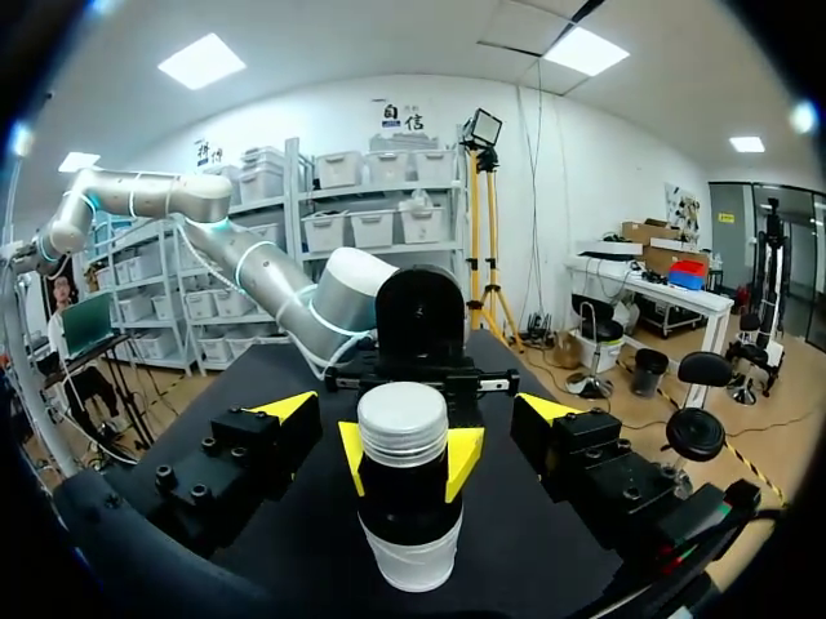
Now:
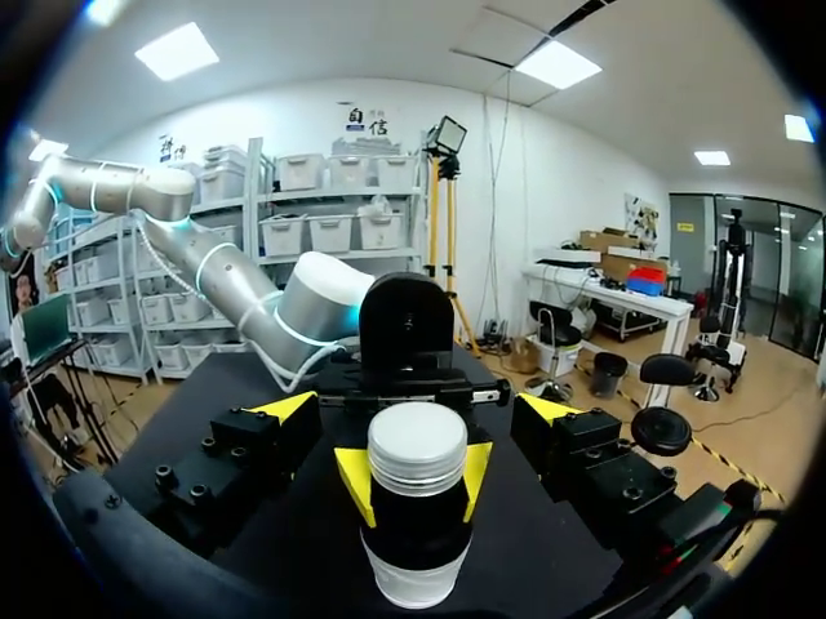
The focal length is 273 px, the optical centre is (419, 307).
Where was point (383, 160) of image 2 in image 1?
[422, 155]
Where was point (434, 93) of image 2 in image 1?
[466, 86]
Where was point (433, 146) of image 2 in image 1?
[469, 139]
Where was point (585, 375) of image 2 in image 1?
[627, 372]
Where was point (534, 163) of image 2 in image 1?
[573, 153]
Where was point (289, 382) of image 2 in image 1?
[322, 370]
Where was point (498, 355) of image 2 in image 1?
[541, 349]
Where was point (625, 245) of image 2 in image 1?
[667, 237]
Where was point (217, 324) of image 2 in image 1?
[261, 318]
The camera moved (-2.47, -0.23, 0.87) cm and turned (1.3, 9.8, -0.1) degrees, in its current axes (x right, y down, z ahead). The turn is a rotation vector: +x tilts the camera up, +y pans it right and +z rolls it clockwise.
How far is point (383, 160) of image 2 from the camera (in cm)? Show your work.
Same point in image 1: (422, 155)
Lens distortion: too large to triangulate
Depth by eye ≈ 158.2 cm
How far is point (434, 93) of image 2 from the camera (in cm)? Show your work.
Same point in image 1: (466, 86)
Lens distortion: too large to triangulate
Depth by eye ≈ 186.0 cm
